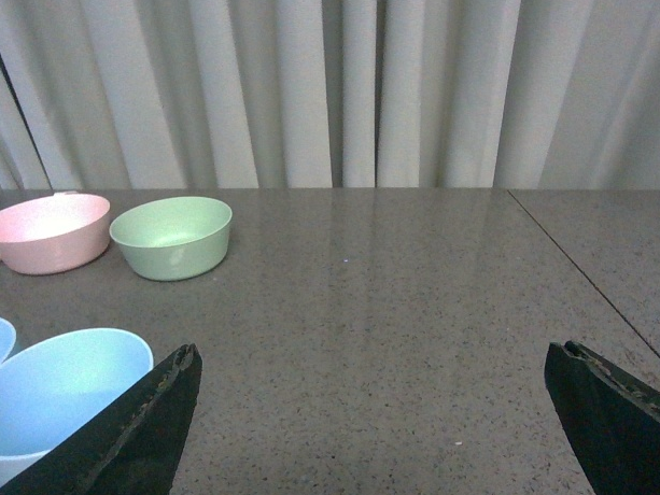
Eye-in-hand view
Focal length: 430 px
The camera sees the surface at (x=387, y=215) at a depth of 55.2 centimetres.
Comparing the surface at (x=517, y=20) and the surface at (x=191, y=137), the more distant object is the surface at (x=191, y=137).
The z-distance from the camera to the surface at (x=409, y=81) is 56.1 centimetres.
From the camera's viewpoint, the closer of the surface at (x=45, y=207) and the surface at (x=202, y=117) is the surface at (x=45, y=207).
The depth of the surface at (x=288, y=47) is 54.5 centimetres.
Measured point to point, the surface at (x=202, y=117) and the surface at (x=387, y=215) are 29.9 centimetres apart.
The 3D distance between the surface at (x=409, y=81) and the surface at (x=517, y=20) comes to 14.3 centimetres.
